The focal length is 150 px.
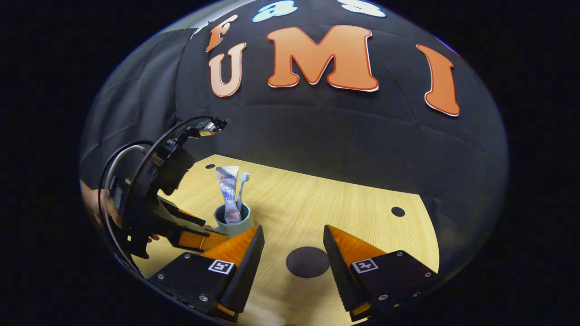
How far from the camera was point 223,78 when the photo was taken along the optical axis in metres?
0.57

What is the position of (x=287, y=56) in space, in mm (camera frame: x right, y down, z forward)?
(-13, -468, 394)

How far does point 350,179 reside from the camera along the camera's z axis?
544 mm

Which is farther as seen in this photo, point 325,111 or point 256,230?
point 325,111

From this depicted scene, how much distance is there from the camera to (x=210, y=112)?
0.71 m

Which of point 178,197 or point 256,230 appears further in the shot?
point 178,197

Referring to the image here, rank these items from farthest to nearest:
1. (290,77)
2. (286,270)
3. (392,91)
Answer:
(290,77)
(392,91)
(286,270)

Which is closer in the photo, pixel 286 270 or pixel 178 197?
pixel 286 270

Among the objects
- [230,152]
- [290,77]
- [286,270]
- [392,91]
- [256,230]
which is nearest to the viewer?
[256,230]

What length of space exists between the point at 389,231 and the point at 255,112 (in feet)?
2.29

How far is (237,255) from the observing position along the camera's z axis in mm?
84

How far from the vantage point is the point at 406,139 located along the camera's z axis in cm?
36.6

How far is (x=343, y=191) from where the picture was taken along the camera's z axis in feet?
1.62

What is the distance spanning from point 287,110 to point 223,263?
557mm

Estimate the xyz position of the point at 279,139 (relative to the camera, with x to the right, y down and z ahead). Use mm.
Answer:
(-47, -131, 602)

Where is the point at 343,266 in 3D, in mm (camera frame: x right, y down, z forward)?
(35, 75, 71)

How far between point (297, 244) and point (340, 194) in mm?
261

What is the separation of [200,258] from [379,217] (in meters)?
0.44

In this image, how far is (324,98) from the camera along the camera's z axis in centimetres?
43.8

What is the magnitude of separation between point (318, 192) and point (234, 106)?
583 mm

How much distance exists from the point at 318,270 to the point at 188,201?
467mm

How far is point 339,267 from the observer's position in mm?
76

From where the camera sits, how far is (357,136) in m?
0.45
